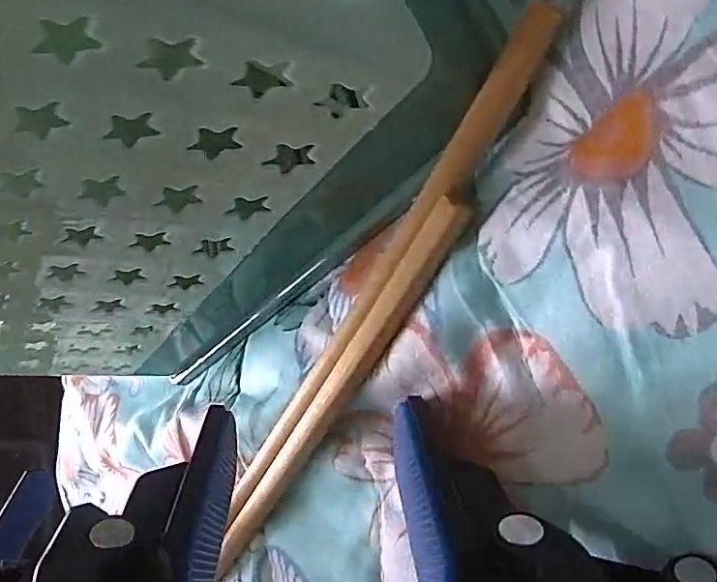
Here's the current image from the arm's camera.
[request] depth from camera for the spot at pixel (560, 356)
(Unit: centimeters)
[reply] around 9.4 centimeters
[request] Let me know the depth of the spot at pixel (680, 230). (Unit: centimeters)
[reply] around 7.7 centimeters
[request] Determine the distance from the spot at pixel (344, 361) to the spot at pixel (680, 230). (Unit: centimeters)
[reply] around 7.7 centimeters
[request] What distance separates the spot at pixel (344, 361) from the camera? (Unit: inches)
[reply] around 5.2 inches
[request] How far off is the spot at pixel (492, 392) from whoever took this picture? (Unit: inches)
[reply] around 4.1 inches
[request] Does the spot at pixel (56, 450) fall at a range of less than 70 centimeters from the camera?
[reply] nope
